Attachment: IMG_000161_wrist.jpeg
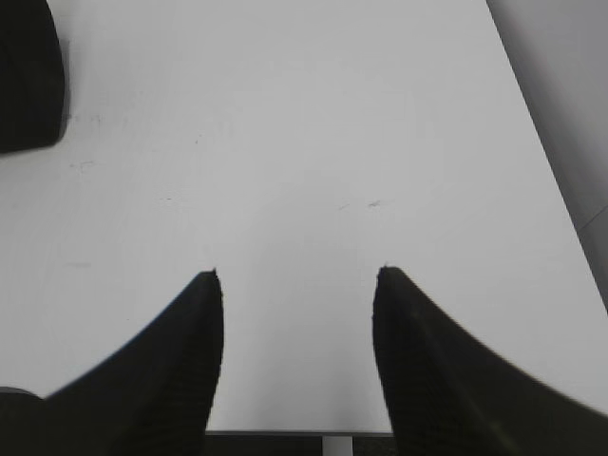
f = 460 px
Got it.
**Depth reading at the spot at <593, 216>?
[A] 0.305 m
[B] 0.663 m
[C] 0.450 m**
C

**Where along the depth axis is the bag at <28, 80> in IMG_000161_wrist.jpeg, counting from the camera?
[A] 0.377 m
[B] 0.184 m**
A

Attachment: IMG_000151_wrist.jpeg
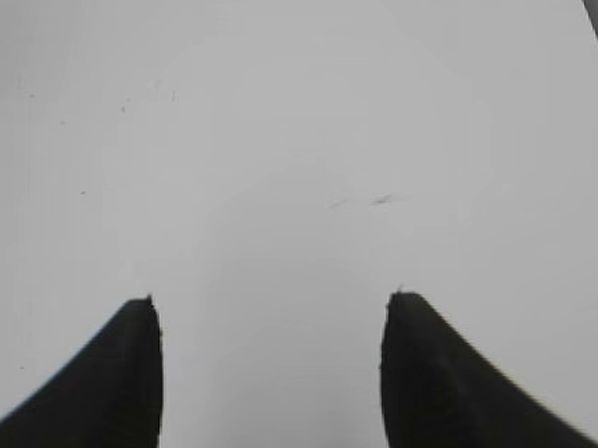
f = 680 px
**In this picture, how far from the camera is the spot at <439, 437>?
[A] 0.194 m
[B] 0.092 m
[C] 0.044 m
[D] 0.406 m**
B

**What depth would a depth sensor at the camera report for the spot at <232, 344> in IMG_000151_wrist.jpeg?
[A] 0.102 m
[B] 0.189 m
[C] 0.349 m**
C

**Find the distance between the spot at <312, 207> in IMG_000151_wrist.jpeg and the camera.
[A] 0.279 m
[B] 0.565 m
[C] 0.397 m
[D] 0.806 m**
C

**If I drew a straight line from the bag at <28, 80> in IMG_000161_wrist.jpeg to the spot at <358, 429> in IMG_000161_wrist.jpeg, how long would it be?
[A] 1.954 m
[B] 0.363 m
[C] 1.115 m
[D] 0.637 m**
B

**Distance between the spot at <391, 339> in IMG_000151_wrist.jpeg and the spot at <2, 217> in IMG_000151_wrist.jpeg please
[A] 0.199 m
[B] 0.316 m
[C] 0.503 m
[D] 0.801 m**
B

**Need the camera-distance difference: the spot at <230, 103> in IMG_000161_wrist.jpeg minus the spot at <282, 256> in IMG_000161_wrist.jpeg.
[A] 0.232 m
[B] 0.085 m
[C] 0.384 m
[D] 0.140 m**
B

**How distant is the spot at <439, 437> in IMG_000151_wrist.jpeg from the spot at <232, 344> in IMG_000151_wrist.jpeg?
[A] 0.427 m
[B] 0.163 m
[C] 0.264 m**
C

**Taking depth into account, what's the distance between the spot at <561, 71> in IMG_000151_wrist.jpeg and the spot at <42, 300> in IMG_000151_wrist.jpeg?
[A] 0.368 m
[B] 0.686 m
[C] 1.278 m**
A

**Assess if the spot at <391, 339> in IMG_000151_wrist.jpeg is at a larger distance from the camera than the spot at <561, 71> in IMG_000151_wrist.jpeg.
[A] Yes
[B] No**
B

